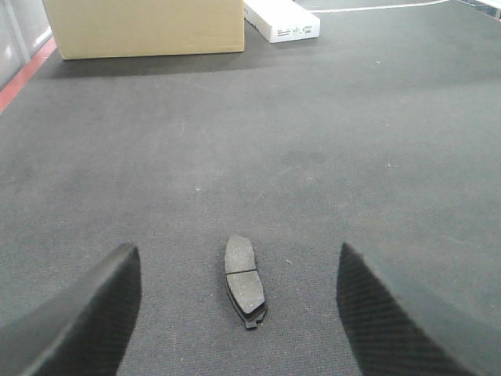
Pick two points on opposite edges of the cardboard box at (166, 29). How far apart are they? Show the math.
Physical size ~ 44.3 cm
Opposite edges: (52, 29), (243, 29)
Size in the image = 243 - 52 = 191 px
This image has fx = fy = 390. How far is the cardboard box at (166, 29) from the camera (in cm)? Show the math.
Depth = focal length * physical size / size in the image = 390 * 44.3 / 191 = 90.5 cm
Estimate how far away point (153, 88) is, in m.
0.813
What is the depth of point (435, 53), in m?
0.918
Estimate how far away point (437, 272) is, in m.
0.404
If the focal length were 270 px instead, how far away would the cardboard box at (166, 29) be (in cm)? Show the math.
Depth = focal length * physical size / size in the image = 270 * 44.3 / 191 = 62.6 cm
